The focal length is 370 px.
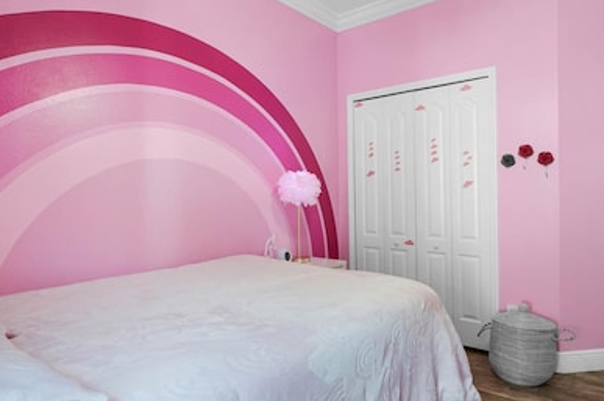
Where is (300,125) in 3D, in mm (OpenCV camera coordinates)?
(13, -642, 3171)

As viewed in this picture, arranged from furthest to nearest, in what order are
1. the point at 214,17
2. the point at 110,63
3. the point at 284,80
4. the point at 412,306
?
the point at 284,80 → the point at 214,17 → the point at 110,63 → the point at 412,306

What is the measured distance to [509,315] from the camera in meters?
2.33

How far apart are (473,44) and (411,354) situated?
7.82ft

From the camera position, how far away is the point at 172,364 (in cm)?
92

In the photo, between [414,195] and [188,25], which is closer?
[188,25]

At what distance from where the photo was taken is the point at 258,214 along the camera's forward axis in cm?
282

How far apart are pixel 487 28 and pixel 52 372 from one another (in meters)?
3.06

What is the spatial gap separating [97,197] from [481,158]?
2.50m

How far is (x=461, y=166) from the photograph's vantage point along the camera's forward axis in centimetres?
277

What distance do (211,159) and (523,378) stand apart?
2.39m

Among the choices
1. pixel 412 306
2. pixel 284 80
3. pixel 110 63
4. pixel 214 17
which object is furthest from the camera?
pixel 284 80

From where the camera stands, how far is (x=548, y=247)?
2353mm

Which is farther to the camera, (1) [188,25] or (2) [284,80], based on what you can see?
(2) [284,80]

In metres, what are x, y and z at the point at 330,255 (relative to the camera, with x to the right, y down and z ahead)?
(0.29, 0.50, 3.44)

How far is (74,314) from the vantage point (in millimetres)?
1371

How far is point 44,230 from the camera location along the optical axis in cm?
188

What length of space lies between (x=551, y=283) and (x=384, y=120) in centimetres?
181

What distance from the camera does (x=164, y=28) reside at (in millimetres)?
2297

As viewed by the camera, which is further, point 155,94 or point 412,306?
point 155,94

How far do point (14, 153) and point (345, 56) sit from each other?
8.72 ft

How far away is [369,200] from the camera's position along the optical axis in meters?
3.39

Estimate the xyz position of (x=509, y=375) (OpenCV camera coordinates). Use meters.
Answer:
(1.30, 1.08, 2.19)
